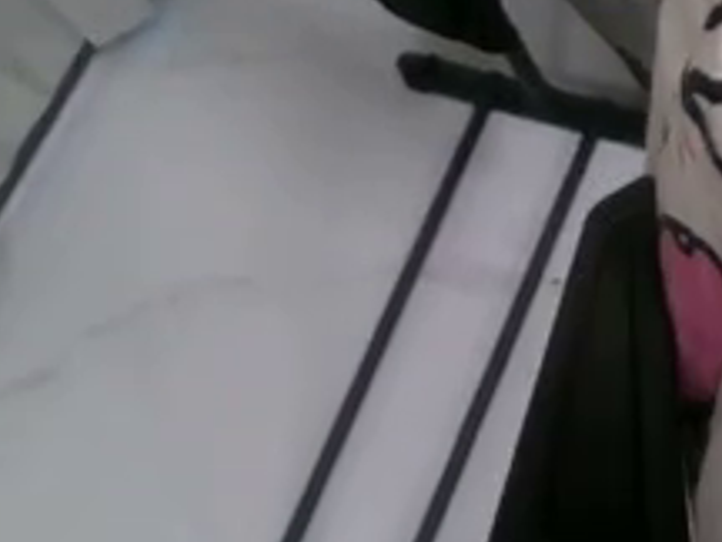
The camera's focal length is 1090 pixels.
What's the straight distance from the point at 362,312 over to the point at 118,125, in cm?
Looks like 49.1 centimeters.

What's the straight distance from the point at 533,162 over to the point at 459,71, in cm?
Looks like 14.7 centimeters.

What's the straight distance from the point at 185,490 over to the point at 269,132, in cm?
Looks like 45.9 centimeters.

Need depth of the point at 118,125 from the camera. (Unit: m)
It's roughly 1.569 meters from the lens.

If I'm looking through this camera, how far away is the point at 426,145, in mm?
Depth: 1341 millimeters.

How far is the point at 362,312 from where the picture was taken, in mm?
It's about 1299 millimeters away.

